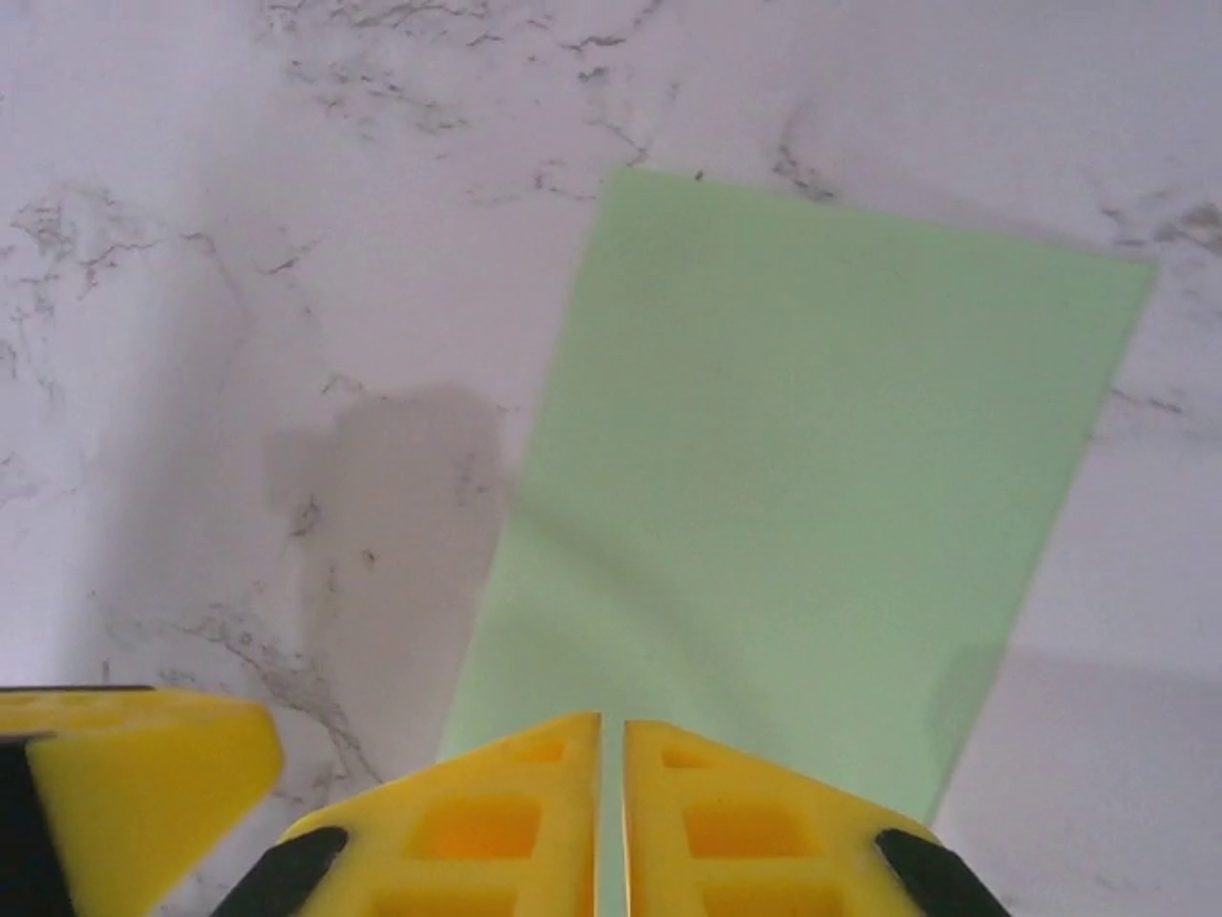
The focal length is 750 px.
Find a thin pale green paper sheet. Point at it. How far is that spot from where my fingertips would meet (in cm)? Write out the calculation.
Where the fingertips would meet: pixel (615, 754), depth ≈ 9.3 cm
Thin pale green paper sheet: pixel (816, 415), depth ≈ 13.6 cm
Forward = object depth - fingertip depth = 13.6 - 9.3 = 4.3 cm
Right of the fingertips ≈ 3.7 cm
Down from the fingertips ≈ -4.5 cm
Total distance = √(forward² + right² + down²) = √(4.3² + 3.7² + (-4.5)²) = 7.2 cm
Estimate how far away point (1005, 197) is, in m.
0.121
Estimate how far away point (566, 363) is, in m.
0.163
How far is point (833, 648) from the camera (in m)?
0.134
